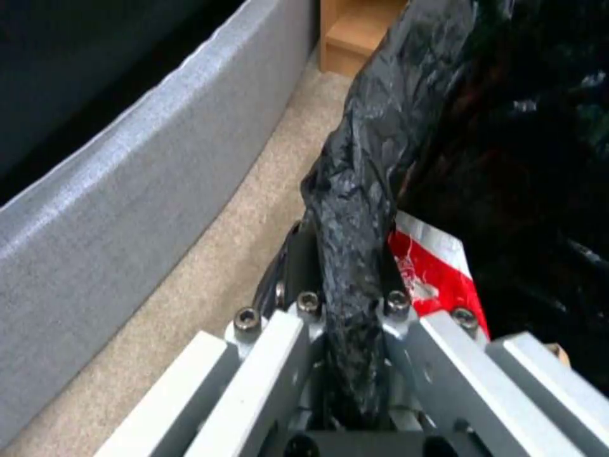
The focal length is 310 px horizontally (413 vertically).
Q: Where along the depth axis is the surface at column 107, row 58, counting from the camera?
A: 33.7 centimetres
Q: Which one's further back, the surface at column 101, row 231 or the surface at column 12, row 165?
A: The surface at column 101, row 231
Q: Compare the depth of the surface at column 26, row 178 and the surface at column 219, row 145; which is closer to the camera?
A: The surface at column 26, row 178
Q: What distance separates the surface at column 161, row 342 from the camera?
A: 42.1 centimetres
Q: How far off is the surface at column 159, row 21 from whoever took this picture?
A: 37.6 centimetres
